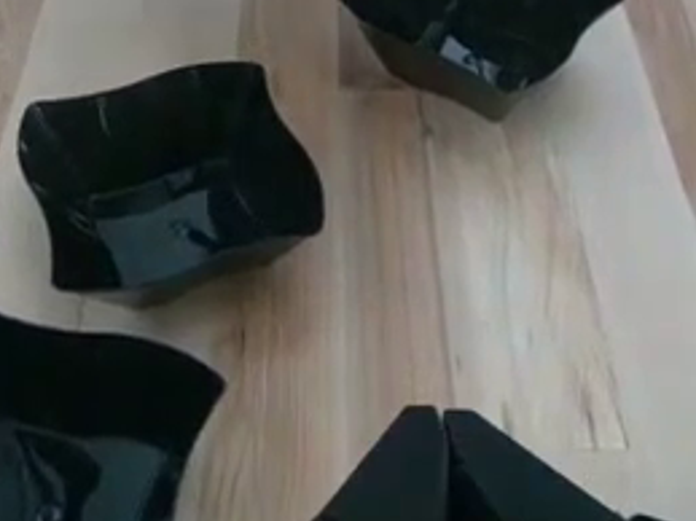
estimated width of the glossy black mini plate at (x=170, y=170) ... 9.2 cm
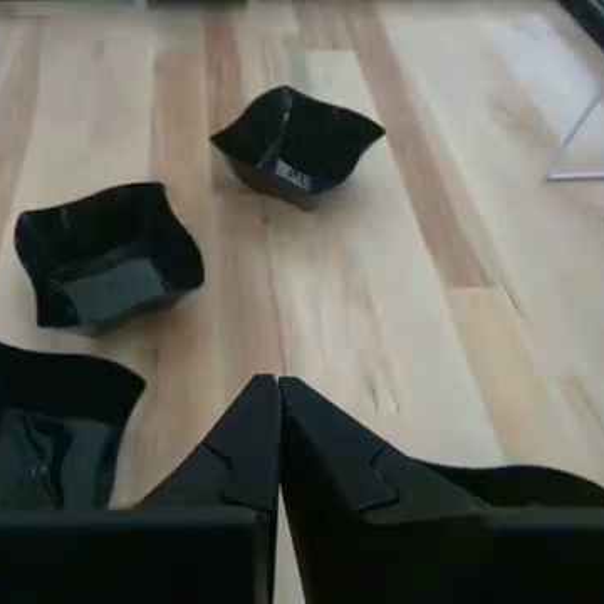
estimated width of the black plate at (x=108, y=250) ... 9.2 cm
